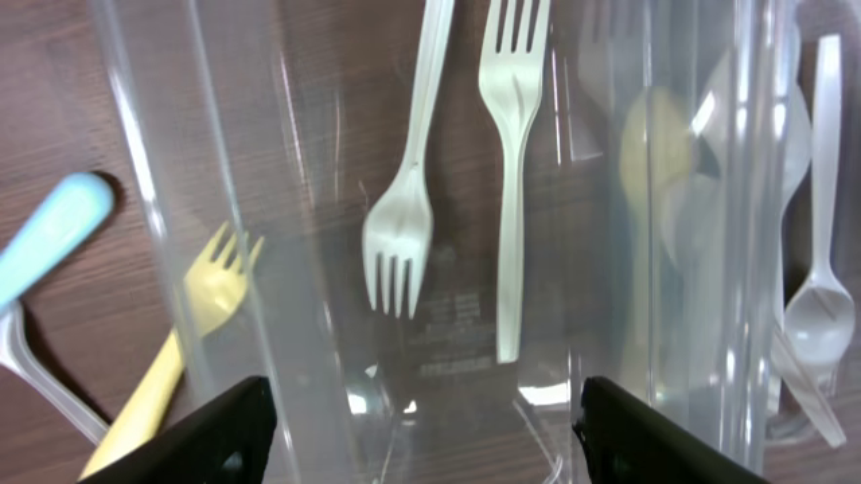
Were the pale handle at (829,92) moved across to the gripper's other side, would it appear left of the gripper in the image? Yes
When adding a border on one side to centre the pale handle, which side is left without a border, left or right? Left
